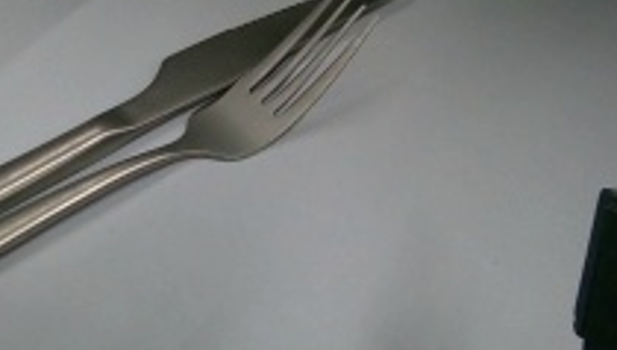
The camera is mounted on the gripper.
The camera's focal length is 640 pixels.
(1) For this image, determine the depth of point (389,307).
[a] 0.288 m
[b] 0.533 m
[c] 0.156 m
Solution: c
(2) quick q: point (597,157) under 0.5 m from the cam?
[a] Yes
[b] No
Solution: a
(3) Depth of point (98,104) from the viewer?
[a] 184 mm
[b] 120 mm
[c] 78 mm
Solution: a
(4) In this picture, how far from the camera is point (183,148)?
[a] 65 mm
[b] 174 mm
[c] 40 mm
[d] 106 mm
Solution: b
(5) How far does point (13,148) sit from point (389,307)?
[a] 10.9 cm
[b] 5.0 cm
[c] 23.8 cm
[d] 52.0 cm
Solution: a
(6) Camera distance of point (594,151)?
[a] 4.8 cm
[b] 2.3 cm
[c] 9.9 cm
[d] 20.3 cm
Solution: d
